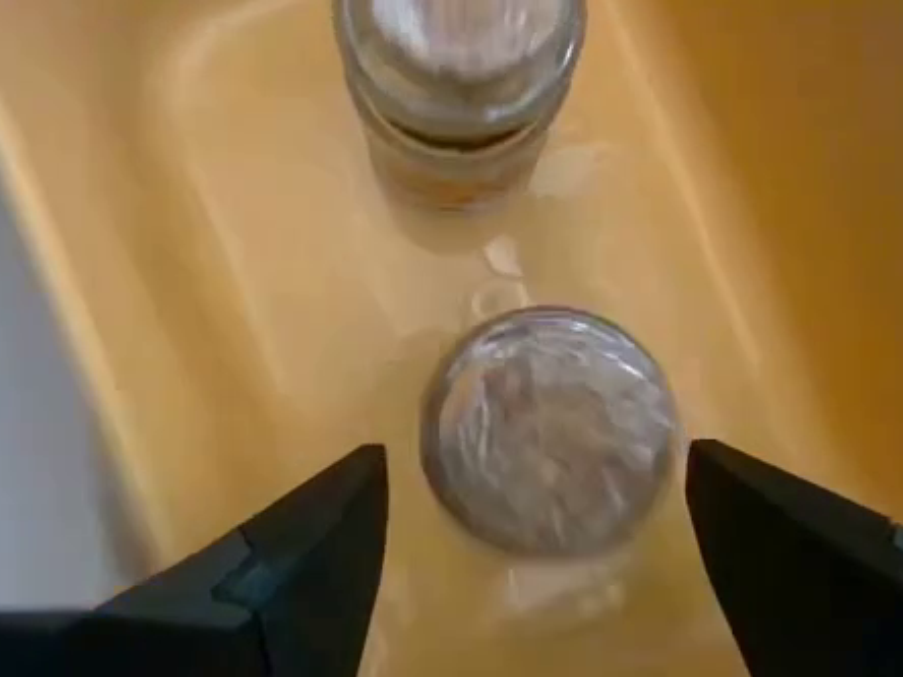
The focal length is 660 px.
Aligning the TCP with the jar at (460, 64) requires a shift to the left.
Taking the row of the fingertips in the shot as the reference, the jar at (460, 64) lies above it.
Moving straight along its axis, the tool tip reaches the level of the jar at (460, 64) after 0.005 m.
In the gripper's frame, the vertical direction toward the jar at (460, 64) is up.
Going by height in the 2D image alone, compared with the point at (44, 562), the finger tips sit higher.
